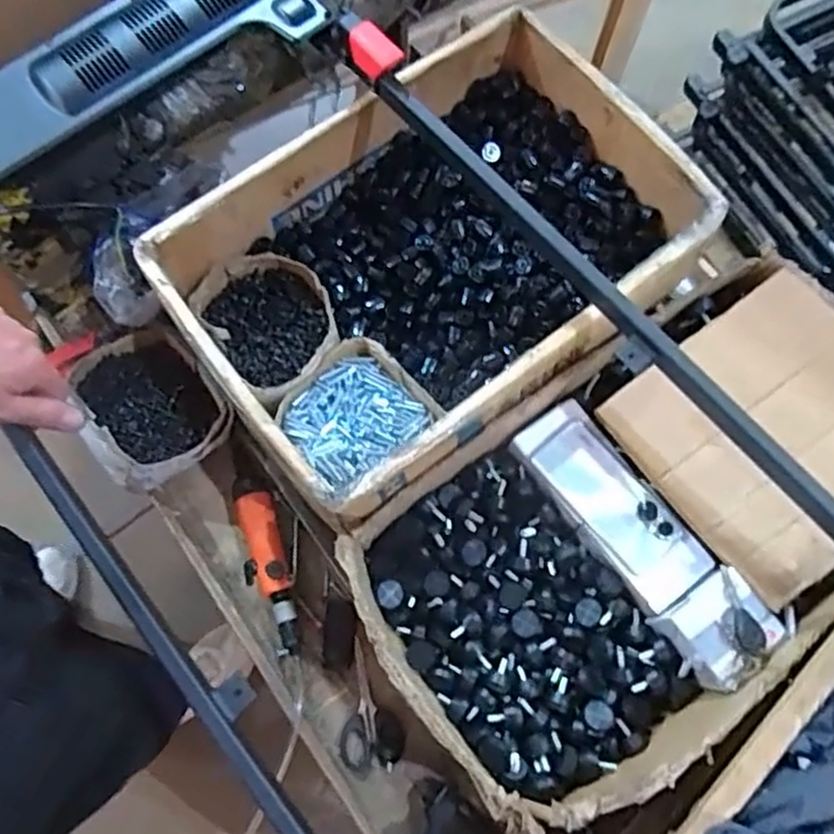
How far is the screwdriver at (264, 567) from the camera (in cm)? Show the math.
Edges: (245, 477), (288, 655)
Real span across the view ~ 20.3 cm
Span in pixels = sqrt((288 - 245)**2 + (655 - 477)**2) = 183 px
Focal length ~ 710 px
Distance = focal length * real span / span in pixels = 710 * 20.3 / 183 = 78.8 cm
